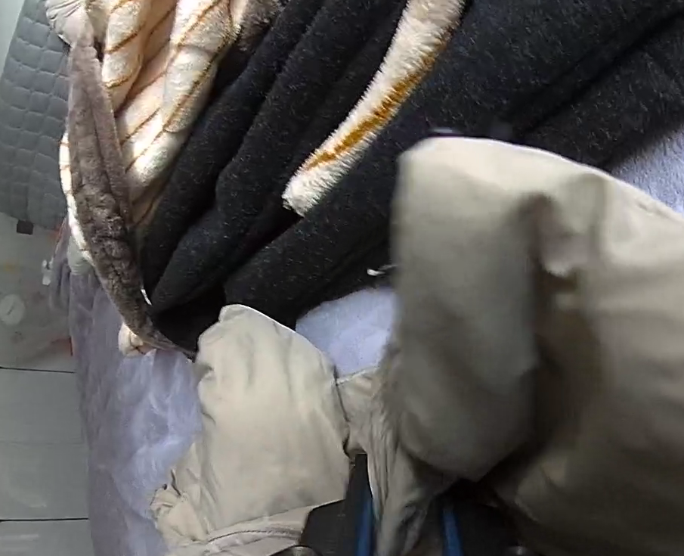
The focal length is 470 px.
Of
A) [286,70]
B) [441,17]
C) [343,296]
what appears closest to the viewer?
[441,17]

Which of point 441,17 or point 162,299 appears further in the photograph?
point 162,299

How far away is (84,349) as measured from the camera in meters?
1.207

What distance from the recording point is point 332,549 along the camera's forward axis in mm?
78

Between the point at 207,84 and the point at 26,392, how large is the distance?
2047mm

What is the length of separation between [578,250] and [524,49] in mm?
101

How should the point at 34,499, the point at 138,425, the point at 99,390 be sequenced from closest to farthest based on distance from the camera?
the point at 138,425, the point at 99,390, the point at 34,499

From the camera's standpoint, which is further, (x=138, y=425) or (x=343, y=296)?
(x=138, y=425)

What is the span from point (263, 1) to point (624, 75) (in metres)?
0.163

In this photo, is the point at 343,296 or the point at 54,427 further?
the point at 54,427

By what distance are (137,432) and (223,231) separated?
0.500 meters

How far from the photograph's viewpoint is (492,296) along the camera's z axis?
0.069 metres

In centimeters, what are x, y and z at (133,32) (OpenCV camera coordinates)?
(-11.1, -13.0, 20.3)

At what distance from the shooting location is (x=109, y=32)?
0.202 m

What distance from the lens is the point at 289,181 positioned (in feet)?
0.671

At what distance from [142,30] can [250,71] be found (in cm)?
7.0

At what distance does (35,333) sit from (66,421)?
15.88 inches

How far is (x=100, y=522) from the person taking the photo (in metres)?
0.890

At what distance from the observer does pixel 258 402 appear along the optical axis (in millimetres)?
175

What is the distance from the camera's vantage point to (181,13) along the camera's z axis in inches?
7.74

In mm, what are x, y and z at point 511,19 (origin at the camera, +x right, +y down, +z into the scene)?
(51, -87, 129)

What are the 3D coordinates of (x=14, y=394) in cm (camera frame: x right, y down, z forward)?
(-145.4, 42.4, 164.3)

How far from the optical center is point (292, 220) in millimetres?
214
